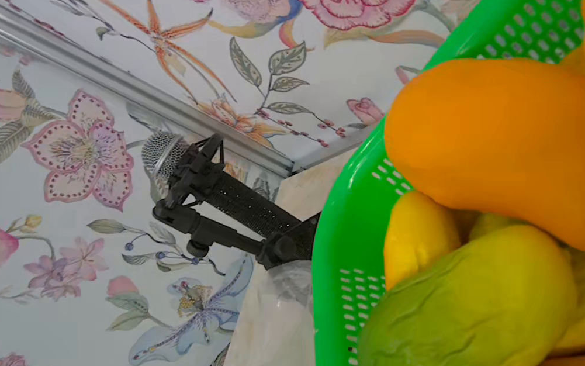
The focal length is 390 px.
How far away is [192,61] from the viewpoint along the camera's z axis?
56.9 cm

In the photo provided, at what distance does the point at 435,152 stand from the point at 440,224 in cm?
4.1

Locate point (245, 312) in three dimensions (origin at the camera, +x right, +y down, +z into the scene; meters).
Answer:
(-0.072, 0.196, 0.647)

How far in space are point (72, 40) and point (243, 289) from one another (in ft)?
1.50

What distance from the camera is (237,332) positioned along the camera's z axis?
2.100 ft

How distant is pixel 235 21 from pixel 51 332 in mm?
487

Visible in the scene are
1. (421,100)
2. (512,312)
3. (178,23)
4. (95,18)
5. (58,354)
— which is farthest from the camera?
(58,354)

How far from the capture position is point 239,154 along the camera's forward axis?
73.6 centimetres

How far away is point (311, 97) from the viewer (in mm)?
537

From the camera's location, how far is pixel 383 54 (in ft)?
1.35

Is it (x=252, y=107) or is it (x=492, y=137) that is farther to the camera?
(x=252, y=107)

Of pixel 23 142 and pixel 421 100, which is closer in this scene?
pixel 421 100

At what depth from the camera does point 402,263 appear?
22.0 centimetres

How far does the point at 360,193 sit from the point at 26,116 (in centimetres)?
56.3

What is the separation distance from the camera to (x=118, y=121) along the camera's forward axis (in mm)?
689

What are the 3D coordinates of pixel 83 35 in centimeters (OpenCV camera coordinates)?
(-29.1, -19.5, 60.8)

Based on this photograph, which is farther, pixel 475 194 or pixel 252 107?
pixel 252 107

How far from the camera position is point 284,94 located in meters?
0.56

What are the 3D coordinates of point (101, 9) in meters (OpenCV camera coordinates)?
(-0.236, -0.203, 0.536)

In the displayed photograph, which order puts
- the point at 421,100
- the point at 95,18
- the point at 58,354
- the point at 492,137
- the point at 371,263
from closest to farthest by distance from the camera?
the point at 492,137 → the point at 421,100 → the point at 371,263 → the point at 95,18 → the point at 58,354

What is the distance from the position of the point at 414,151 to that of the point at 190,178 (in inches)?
10.58

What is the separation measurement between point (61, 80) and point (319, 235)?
550 mm

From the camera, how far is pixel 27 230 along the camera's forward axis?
0.62 metres
